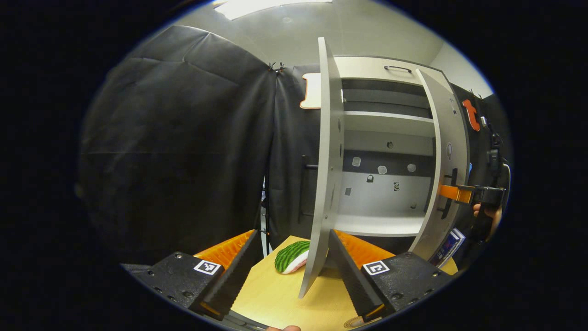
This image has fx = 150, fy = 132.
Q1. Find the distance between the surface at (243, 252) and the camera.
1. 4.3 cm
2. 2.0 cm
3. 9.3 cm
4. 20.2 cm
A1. 3

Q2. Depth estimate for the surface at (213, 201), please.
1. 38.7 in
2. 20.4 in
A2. 2

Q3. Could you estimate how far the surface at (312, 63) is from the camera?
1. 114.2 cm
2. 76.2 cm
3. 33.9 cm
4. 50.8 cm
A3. 2

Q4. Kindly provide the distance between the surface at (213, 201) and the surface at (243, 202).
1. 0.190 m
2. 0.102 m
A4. 1

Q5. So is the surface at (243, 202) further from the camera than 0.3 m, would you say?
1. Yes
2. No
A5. 1

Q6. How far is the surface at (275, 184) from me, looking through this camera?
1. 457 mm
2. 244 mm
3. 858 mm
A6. 3

